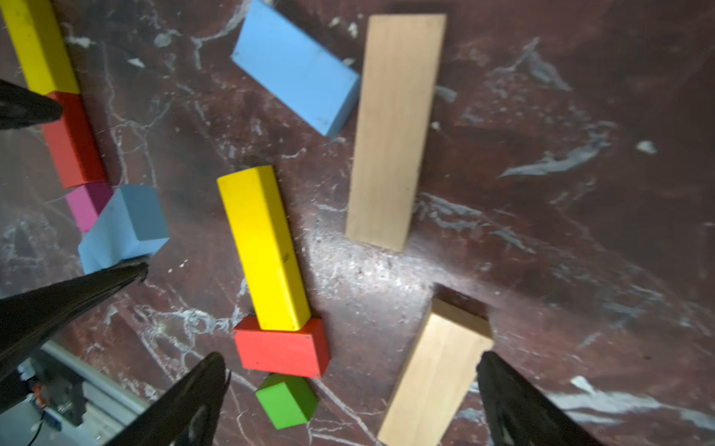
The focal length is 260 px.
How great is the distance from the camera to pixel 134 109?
17.0 centimetres

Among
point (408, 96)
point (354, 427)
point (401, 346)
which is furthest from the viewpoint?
point (354, 427)

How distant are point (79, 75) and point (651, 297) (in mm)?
352

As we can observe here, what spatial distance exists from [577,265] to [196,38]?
221 millimetres

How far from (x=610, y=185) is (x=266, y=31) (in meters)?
0.156

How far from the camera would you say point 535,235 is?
0.116 meters

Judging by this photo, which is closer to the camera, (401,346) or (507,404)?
(507,404)

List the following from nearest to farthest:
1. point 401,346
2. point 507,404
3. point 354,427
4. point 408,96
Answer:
1. point 507,404
2. point 408,96
3. point 401,346
4. point 354,427

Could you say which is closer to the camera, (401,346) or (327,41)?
(327,41)

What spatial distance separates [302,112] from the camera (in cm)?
11.8

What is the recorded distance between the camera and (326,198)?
0.469 ft

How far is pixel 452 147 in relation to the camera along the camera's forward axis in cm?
11.7

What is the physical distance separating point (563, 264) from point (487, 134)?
0.063 meters

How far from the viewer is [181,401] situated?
0.235 ft

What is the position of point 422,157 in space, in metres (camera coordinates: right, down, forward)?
(0.028, -0.027, 0.113)

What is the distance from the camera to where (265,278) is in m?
0.150

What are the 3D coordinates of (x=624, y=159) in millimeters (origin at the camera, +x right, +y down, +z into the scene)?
(102, -23, 101)

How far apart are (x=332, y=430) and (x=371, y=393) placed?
0.049 m

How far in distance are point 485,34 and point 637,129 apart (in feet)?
0.213

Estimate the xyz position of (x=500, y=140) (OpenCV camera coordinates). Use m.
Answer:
(0.061, -0.033, 0.111)

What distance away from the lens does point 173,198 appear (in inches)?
7.05

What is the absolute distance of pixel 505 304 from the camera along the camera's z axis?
0.419ft

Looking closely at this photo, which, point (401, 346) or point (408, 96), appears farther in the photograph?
point (401, 346)
